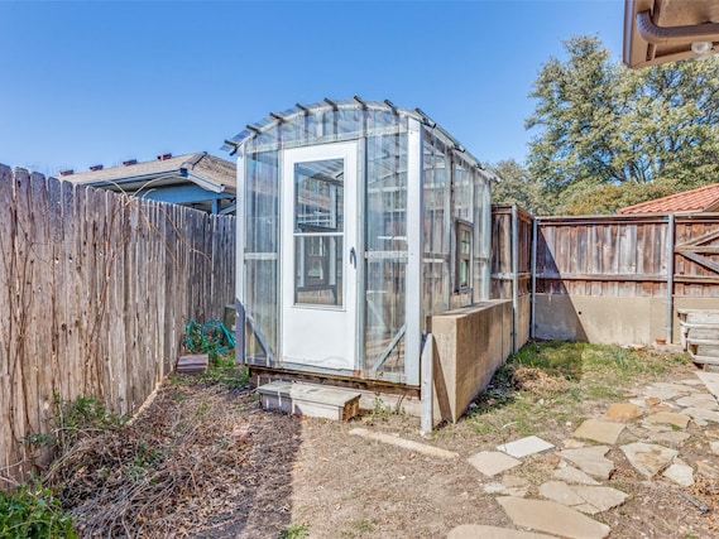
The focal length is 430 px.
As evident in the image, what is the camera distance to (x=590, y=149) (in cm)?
1690

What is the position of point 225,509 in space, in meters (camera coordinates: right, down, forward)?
(-0.78, 1.41, 2.57)

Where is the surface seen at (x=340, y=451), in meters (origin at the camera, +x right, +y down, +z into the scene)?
(-0.15, 1.42, 3.38)

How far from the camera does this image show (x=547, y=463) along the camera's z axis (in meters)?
3.15

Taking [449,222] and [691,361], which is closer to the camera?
[449,222]

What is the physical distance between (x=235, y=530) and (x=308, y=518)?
0.40 metres

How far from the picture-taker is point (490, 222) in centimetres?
672

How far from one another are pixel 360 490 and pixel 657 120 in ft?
56.5

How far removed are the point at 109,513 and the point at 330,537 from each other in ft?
3.86

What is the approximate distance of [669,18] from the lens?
9.66 feet

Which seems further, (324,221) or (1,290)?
(324,221)

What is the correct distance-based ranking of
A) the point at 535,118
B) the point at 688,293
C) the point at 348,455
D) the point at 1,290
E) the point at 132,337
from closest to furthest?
the point at 1,290 < the point at 348,455 < the point at 132,337 < the point at 688,293 < the point at 535,118

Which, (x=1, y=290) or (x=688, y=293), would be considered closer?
(x=1, y=290)

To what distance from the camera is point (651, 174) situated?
16.3 m

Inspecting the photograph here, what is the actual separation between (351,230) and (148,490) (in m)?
2.56

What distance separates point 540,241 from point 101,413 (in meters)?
7.00

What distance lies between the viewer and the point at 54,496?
2612 mm

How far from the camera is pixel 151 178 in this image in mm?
9343

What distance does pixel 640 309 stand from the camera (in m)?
7.09

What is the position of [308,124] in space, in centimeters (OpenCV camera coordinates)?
(-50, -146, 437)

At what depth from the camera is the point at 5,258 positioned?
105 inches

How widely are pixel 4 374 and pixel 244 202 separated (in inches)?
102

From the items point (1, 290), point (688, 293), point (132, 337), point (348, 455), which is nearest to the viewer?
point (1, 290)
